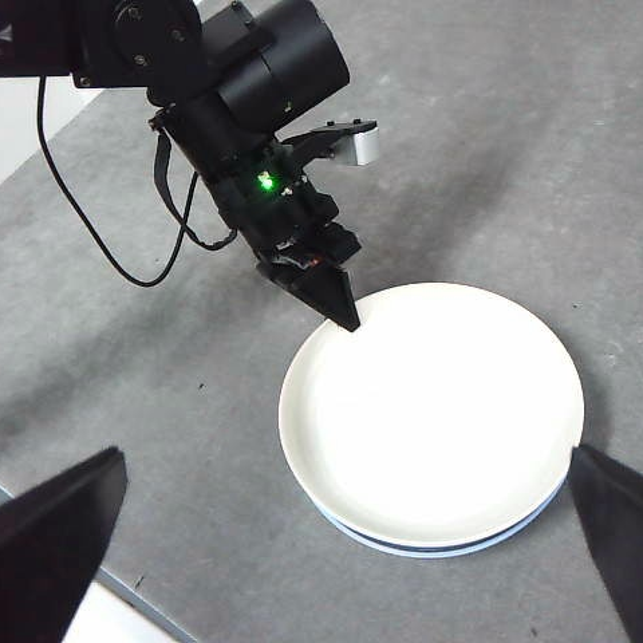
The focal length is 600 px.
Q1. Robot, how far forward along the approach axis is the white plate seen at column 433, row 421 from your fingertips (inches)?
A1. About 11 in

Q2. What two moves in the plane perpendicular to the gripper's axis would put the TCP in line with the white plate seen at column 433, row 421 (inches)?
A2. Right 2 in, then down 6 in

